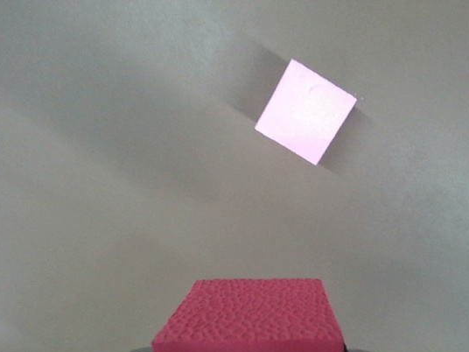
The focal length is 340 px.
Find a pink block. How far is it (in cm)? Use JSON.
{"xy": [249, 349], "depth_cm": 10.8}
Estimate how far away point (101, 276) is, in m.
0.398
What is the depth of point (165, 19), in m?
0.308
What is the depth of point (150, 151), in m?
0.348
